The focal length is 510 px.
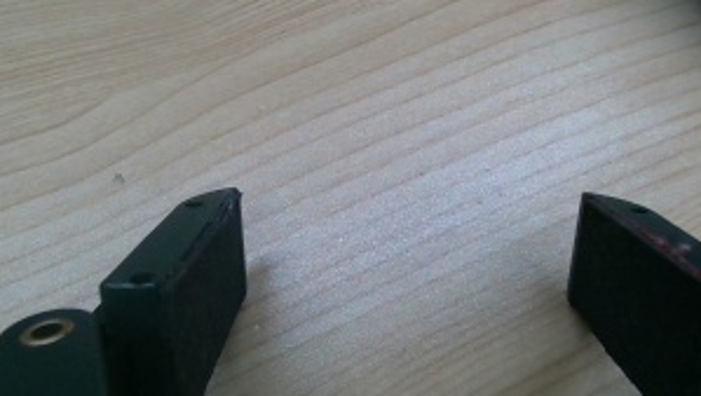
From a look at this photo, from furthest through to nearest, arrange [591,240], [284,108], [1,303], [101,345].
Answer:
[284,108]
[1,303]
[591,240]
[101,345]

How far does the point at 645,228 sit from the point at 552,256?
3.7 cm

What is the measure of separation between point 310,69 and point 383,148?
0.105ft

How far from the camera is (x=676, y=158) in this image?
4.82 inches

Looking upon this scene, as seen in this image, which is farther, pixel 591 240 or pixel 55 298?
pixel 55 298

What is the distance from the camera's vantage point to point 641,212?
81 mm

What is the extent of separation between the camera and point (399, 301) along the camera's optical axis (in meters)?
0.106

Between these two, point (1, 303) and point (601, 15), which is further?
point (601, 15)

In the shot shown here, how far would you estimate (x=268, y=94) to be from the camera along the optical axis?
133 millimetres

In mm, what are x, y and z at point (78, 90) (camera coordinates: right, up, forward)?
(-71, 28, 134)

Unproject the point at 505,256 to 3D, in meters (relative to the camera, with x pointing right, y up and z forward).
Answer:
(0.034, -0.013, 0.111)

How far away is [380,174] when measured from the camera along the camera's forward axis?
12.1 cm

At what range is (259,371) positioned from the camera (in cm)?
10.0

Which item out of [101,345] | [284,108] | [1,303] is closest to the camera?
[101,345]

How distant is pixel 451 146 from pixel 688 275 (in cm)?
6.7

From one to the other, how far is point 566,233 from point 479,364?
0.119 feet

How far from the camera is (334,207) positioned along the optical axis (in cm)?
11.7

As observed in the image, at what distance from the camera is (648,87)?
133 millimetres

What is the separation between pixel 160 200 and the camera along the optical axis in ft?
0.388

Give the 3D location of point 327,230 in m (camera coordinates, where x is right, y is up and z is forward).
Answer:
(-0.005, -0.007, 0.114)

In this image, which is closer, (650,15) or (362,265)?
(362,265)

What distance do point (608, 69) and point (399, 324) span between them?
0.301ft
